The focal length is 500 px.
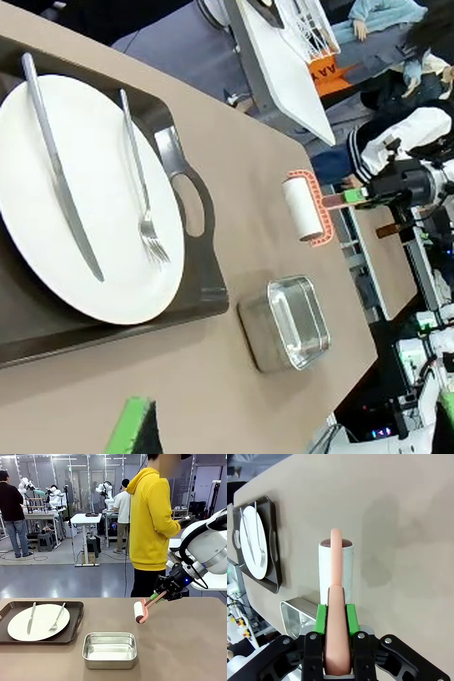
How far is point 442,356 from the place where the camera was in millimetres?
2007

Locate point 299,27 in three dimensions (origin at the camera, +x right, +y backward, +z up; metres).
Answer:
(0.260, -1.794, 0.765)

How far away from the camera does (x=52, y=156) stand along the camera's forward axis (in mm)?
432

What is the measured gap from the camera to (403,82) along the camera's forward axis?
3.07 metres

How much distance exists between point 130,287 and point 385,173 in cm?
56.9

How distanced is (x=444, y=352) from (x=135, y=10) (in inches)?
70.29

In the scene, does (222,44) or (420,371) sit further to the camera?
(222,44)

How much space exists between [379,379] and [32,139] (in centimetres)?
186.1

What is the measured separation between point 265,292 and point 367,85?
3.07 m

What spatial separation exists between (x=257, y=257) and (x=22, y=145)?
45.5cm

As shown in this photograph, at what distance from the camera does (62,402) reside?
36.7 centimetres

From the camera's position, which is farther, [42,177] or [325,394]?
[325,394]

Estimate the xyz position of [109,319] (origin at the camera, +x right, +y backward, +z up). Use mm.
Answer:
(-101, -415, -77)

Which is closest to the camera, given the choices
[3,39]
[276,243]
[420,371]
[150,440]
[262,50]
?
[150,440]

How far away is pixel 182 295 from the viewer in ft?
1.83

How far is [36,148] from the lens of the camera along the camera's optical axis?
1.393 ft

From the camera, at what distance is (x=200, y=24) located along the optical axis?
3.47 m

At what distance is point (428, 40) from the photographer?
2784mm

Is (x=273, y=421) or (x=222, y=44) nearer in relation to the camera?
(x=273, y=421)

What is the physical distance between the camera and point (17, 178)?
1.281 ft

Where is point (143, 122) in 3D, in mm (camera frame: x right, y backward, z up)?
(-105, -618, 132)

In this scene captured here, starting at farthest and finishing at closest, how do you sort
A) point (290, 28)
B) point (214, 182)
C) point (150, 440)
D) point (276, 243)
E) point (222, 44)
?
point (222, 44), point (290, 28), point (276, 243), point (214, 182), point (150, 440)

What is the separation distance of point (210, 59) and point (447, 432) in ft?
11.54
